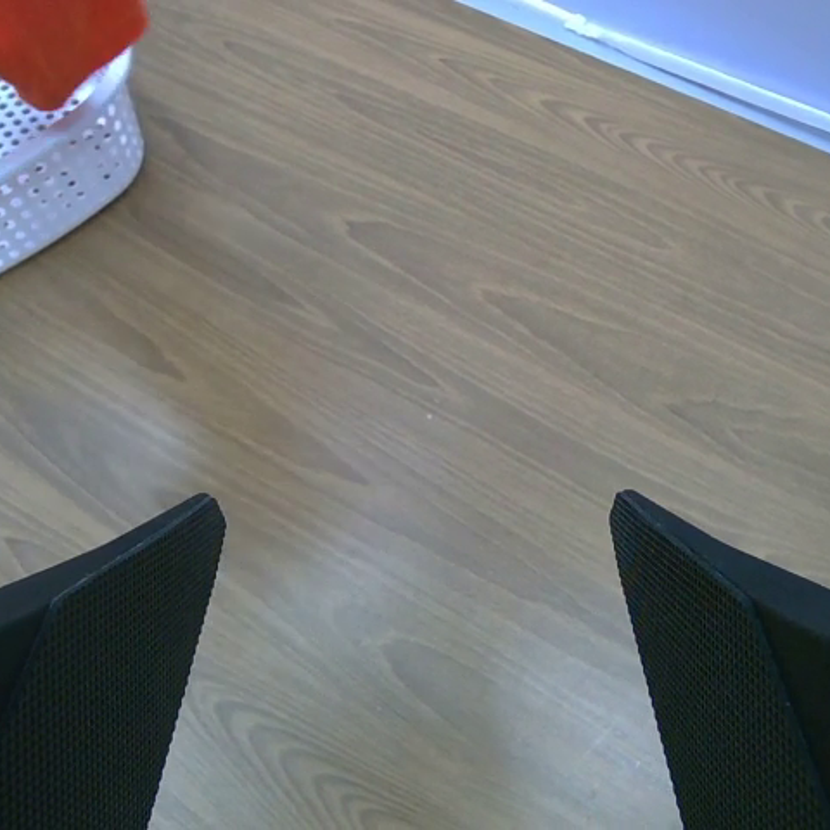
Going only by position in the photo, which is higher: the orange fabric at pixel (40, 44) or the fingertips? The orange fabric at pixel (40, 44)
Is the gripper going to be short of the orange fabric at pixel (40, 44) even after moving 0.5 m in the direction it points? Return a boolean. False
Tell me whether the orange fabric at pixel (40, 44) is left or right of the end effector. Left
